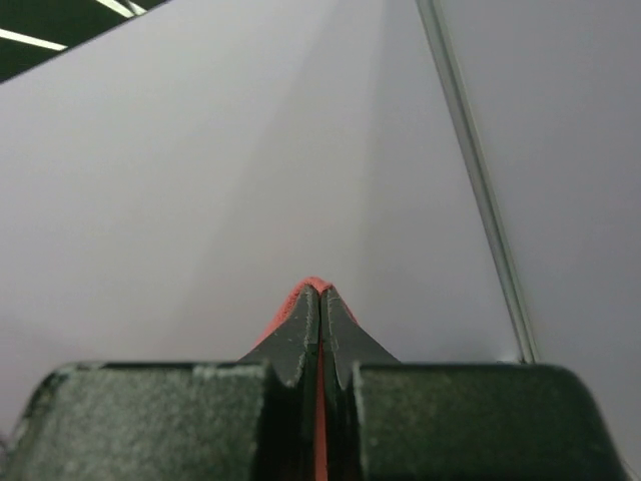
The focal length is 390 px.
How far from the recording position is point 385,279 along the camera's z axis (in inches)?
32.52

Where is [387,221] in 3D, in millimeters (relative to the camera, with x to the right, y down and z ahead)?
(125, -46, 784)

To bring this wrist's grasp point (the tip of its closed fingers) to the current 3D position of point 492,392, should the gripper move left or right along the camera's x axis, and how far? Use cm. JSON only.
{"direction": "right", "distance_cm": 1.6}

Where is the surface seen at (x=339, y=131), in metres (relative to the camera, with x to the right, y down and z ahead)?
(0.027, -0.208, 0.721)

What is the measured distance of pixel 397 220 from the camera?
784 millimetres

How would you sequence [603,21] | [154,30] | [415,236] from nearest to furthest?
[603,21]
[154,30]
[415,236]

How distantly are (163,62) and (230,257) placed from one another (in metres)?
0.368

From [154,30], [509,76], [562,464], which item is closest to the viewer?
[562,464]

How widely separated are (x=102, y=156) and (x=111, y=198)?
7.8 centimetres

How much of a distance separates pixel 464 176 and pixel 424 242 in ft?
0.490

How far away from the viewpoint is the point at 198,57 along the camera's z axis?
664 mm

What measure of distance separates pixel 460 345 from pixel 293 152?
56.9 cm

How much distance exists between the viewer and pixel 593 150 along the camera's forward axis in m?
0.432

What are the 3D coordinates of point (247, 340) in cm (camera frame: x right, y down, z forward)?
(-16.7, 20.8, 85.4)

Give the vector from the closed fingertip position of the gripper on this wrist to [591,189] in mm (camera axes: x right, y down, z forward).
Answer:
(317, -84, 308)

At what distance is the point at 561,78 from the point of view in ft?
1.449

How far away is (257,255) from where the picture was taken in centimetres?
79.0

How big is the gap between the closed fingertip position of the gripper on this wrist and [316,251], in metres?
0.646

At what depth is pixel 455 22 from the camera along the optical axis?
24.47 inches

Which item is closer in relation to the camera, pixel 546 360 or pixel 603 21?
pixel 603 21

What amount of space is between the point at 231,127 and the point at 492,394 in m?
0.732

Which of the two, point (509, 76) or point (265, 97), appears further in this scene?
point (265, 97)

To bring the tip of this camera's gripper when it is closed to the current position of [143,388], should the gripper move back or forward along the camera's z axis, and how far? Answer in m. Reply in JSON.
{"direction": "back", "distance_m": 0.116}

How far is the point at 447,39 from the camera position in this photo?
653mm

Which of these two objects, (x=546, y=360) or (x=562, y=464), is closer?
(x=562, y=464)

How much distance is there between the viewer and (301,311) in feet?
0.382

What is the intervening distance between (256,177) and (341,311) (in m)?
0.652
